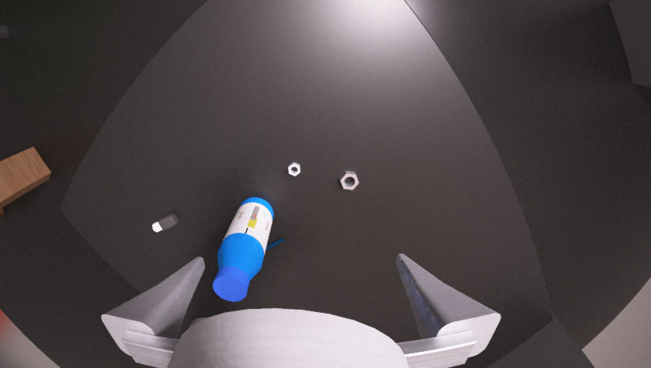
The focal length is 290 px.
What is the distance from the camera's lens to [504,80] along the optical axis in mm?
1111

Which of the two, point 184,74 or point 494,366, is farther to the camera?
point 494,366

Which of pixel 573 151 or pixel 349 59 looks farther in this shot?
pixel 573 151

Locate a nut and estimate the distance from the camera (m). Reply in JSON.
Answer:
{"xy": [295, 165], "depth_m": 0.326}

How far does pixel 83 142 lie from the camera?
1113 mm

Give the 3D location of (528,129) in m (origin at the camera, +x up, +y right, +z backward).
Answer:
(0.282, 1.044, -1.202)

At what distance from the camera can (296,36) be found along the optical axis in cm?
27.9

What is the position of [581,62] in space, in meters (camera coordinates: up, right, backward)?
(0.690, 1.452, -1.061)

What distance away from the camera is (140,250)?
1.210ft

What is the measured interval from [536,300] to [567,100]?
1330 mm

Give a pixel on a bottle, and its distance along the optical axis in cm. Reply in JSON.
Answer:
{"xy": [242, 249], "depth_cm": 24.8}

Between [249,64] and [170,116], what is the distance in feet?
0.375

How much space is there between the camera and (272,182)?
0.339m

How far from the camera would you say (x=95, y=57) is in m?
0.968

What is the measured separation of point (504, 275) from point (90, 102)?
169.8 centimetres

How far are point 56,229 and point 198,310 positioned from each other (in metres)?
1.801

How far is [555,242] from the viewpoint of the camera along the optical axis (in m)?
1.499

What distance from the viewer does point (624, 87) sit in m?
1.104

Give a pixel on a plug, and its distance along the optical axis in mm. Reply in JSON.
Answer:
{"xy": [166, 222], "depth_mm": 339}
